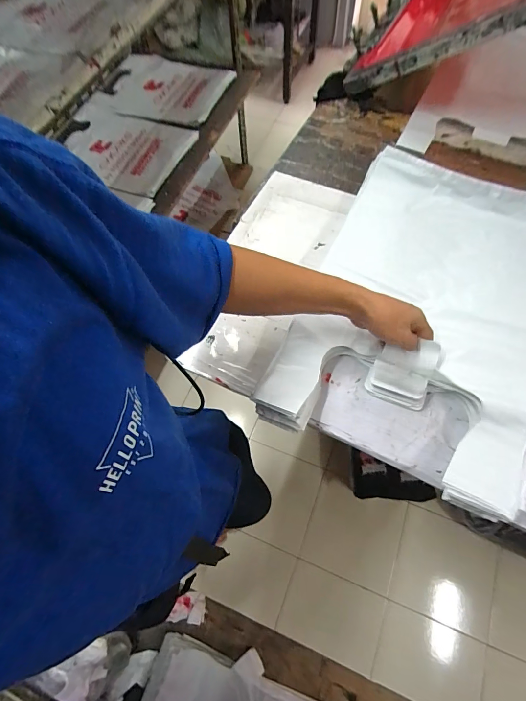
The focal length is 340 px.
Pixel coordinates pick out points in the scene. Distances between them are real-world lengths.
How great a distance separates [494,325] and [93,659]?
125.5 cm

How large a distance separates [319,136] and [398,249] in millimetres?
373

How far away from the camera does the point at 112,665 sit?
93.2 centimetres

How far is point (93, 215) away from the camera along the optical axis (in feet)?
0.705

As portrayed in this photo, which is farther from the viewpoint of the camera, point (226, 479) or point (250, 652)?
point (250, 652)

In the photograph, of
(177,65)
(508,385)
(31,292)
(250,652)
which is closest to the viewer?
(31,292)

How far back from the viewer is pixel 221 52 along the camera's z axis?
7.077 ft

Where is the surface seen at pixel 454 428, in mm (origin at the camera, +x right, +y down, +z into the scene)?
(278, 114, 490)

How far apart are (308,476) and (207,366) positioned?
84.6cm

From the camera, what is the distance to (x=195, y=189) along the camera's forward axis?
182.9 cm

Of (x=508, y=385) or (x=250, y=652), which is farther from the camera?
(x=250, y=652)

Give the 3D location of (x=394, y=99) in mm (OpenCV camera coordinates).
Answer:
(310, -589, 815)

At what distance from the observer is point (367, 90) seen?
0.816 m

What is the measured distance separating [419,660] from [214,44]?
3138mm

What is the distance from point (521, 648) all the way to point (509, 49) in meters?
1.661

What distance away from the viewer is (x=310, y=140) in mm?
776

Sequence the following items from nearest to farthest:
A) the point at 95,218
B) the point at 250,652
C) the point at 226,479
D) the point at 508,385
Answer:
1. the point at 95,218
2. the point at 508,385
3. the point at 226,479
4. the point at 250,652

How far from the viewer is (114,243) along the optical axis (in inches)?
8.96

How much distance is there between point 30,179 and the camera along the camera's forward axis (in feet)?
0.590

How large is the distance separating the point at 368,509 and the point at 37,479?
1218mm

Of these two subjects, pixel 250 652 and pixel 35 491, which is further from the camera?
pixel 250 652

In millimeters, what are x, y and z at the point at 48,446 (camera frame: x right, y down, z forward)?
(-114, 51, 182)

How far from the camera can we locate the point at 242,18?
1894mm
